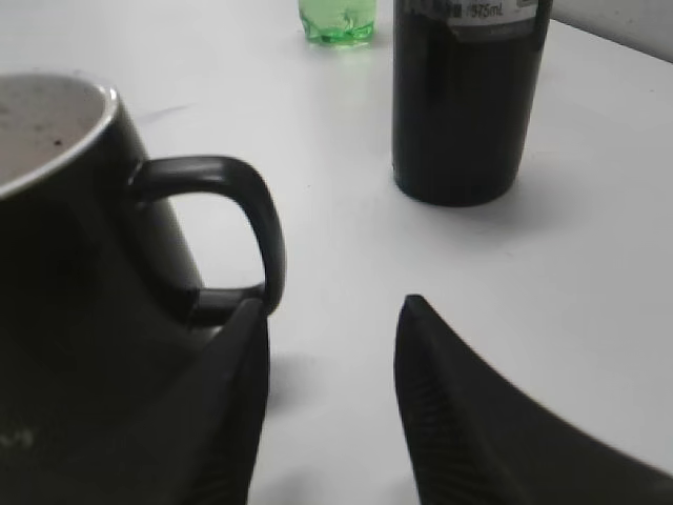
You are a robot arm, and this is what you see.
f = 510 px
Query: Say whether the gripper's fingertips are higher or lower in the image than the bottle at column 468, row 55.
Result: The gripper's fingertips are lower in the image.
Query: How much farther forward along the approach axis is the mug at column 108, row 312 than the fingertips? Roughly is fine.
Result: 1 centimeter.
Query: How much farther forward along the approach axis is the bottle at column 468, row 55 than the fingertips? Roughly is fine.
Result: 10 centimeters.
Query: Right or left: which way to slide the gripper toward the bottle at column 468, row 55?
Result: Right.
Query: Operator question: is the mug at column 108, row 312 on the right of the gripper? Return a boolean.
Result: False
